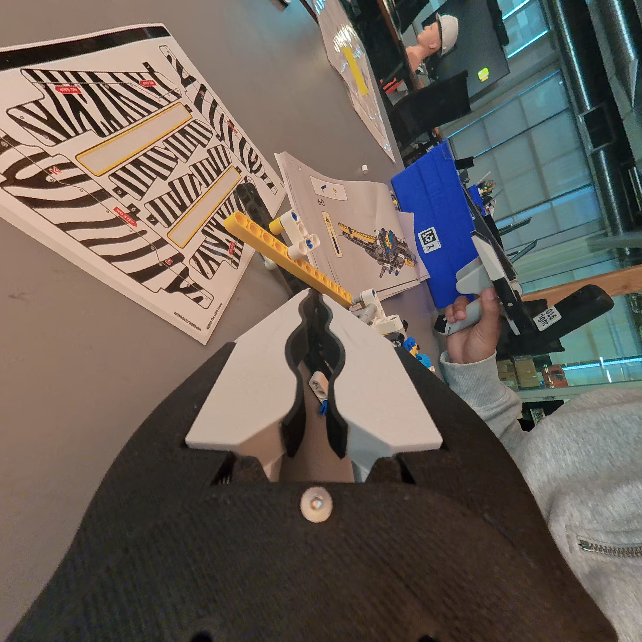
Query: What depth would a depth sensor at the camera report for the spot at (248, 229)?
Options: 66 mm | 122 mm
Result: 122 mm
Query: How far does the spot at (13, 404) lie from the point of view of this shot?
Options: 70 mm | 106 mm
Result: 70 mm
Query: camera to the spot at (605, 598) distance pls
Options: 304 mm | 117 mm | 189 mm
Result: 189 mm
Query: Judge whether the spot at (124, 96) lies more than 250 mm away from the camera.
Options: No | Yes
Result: No
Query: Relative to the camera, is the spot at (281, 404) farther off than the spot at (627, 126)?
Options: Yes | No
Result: No
